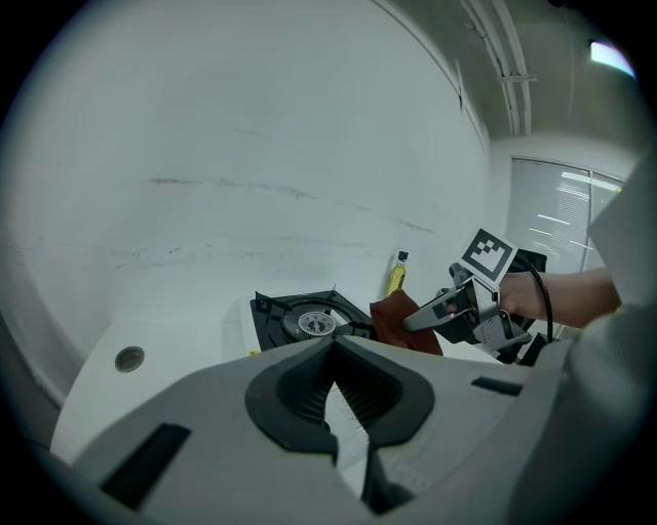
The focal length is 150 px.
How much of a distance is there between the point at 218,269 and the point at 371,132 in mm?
529

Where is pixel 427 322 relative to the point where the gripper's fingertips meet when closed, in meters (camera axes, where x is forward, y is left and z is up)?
(0.084, -0.133, -0.034)

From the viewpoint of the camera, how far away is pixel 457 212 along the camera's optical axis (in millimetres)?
810

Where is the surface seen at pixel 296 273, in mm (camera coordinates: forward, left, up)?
(383, 84, -28)

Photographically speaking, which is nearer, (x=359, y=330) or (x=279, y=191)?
(x=359, y=330)

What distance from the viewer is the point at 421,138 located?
0.46m

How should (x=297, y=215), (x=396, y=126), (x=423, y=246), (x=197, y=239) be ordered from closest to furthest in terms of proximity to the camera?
(x=197, y=239), (x=297, y=215), (x=396, y=126), (x=423, y=246)

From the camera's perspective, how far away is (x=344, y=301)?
0.36 m

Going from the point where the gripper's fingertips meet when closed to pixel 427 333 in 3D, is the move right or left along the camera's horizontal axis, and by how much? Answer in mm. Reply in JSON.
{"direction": "right", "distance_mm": 145}

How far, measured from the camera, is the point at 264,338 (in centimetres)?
21.0

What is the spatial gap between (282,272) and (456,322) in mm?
359

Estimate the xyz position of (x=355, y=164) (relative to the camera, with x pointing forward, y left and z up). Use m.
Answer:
(0.373, -0.069, 0.262)

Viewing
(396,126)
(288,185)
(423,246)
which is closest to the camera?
(288,185)

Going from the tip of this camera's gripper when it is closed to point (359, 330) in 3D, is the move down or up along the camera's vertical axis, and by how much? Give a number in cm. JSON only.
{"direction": "down", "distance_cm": 6.7}

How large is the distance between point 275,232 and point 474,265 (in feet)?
1.16

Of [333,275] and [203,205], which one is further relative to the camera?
[333,275]

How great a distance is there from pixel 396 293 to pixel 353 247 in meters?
0.23

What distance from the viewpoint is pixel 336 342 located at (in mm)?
98

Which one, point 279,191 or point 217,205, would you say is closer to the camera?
point 217,205

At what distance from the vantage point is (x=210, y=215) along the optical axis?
252mm

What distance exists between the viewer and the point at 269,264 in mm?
341

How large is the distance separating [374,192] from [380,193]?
0.03 m

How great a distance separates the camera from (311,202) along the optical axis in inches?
13.75

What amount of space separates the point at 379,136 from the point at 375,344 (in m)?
0.53

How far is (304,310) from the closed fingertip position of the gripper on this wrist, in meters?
0.21

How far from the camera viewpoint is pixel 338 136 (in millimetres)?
325

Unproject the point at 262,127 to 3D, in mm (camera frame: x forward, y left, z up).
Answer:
(242, 137, 275)
